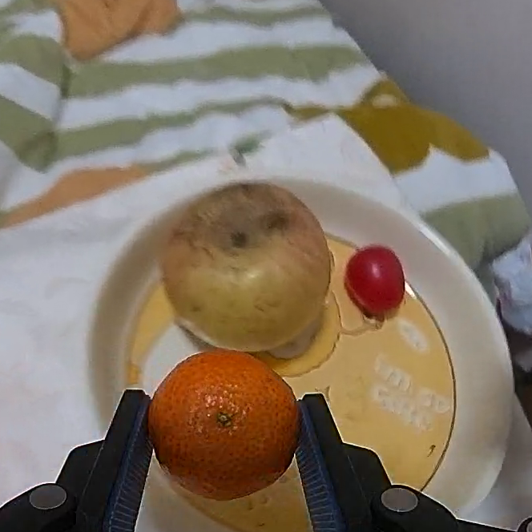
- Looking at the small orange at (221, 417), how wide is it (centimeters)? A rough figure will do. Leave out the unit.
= 3
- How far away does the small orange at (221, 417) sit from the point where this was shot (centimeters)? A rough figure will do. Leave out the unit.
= 10
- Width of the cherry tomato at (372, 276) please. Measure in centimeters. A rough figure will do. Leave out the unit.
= 3
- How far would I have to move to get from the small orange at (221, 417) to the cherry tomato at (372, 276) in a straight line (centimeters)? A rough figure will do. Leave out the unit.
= 16
